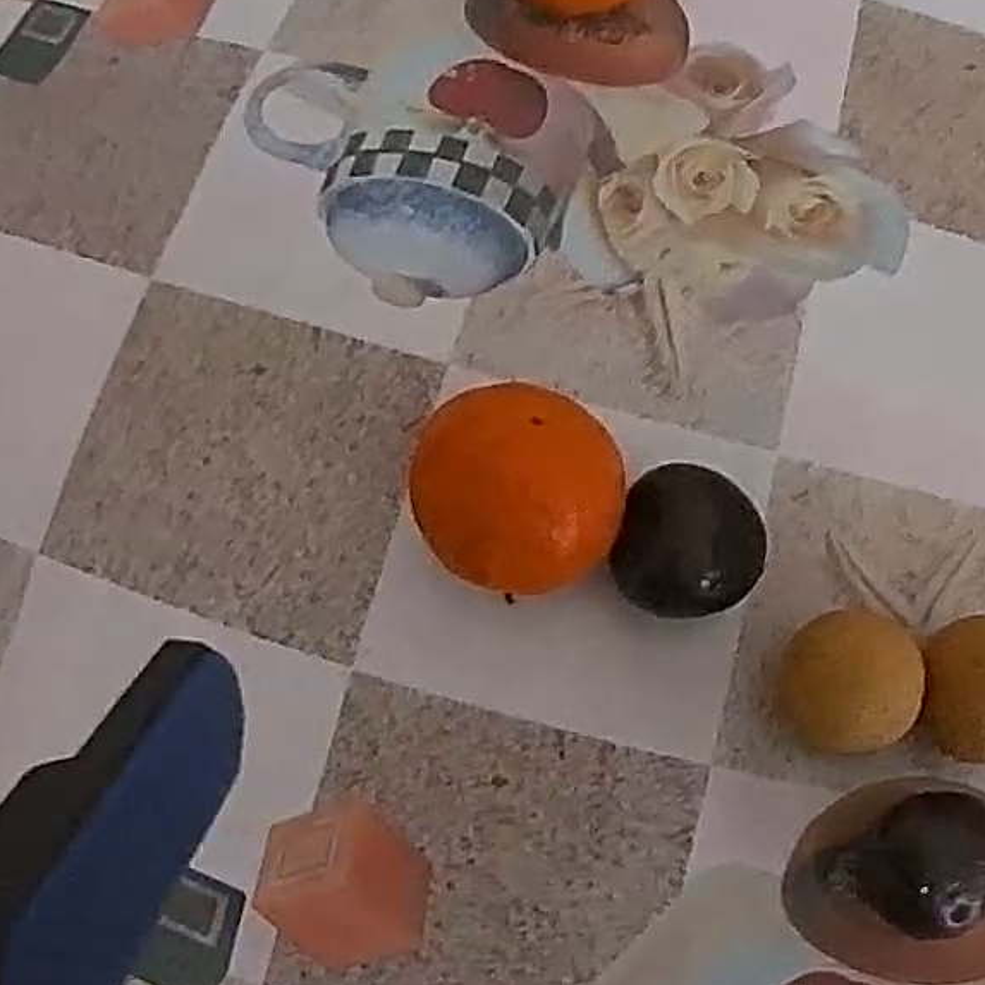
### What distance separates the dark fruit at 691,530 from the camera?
Looking through the camera, the dark fruit at 691,530 is about 17.8 cm away.

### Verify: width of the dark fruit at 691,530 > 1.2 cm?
yes

